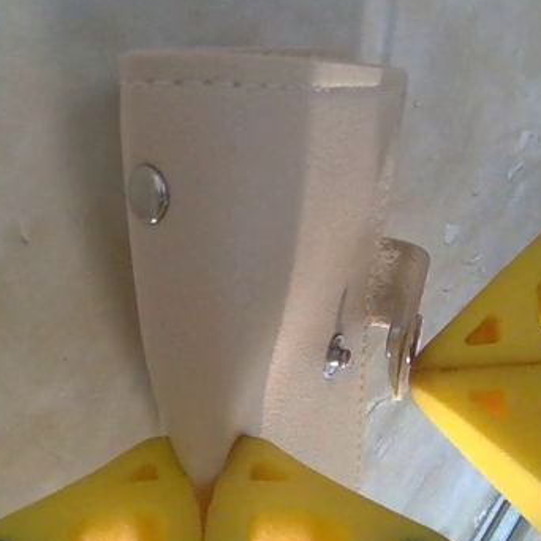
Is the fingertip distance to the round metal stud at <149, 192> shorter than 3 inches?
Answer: yes
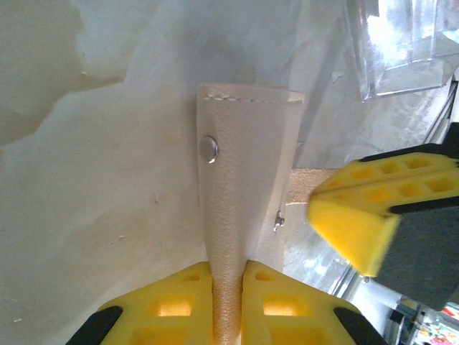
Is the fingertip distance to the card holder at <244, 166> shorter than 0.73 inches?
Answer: no
